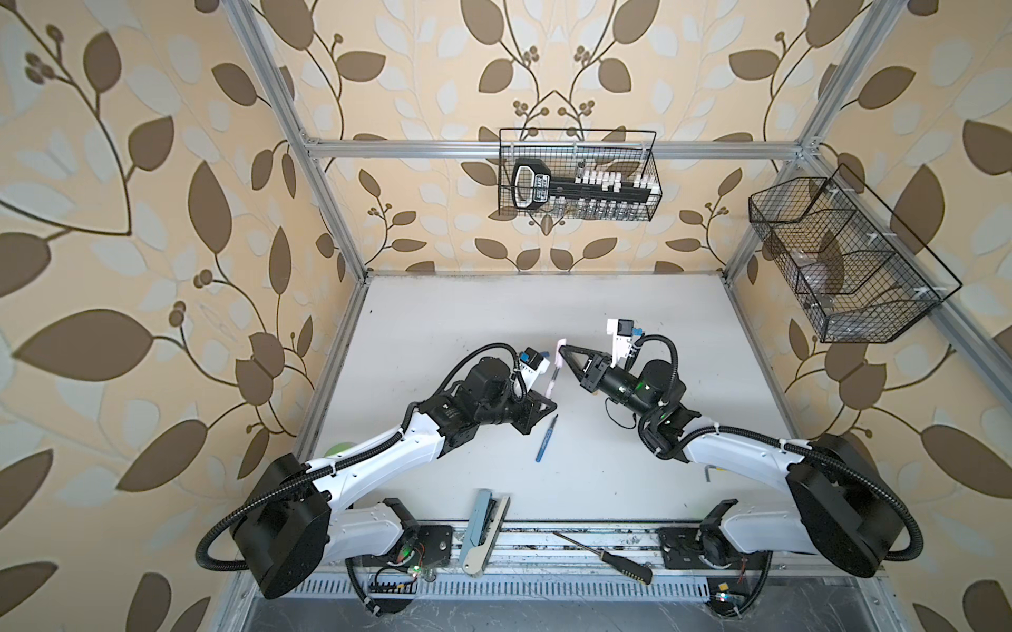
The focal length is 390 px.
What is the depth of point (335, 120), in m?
0.901
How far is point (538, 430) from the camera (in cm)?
90.5
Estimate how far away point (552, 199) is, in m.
0.878
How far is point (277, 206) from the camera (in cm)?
86.5
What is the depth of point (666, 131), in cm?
91.4
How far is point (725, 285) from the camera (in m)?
1.217
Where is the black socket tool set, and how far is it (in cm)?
(533, 185), 84.8 cm
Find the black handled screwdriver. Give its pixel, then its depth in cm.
(636, 572), 70.5 cm
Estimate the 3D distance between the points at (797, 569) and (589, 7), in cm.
113.6
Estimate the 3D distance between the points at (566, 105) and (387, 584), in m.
1.057
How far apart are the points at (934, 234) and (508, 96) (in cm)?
82.3
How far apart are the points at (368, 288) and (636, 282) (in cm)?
83.6
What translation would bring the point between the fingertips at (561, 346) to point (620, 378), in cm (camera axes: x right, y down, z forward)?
9.8, 5.3, -6.5
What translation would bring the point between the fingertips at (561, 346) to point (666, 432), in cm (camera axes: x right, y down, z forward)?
15.9, 13.0, -12.5
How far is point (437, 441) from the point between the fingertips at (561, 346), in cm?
31.2
